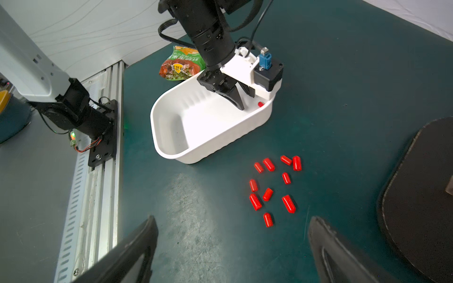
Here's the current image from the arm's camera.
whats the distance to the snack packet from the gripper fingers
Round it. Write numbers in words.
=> Forty-three centimetres.
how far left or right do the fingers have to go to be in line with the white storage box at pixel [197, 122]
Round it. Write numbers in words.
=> Left by eight centimetres.
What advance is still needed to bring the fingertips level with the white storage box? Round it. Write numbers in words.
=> Thirty centimetres.
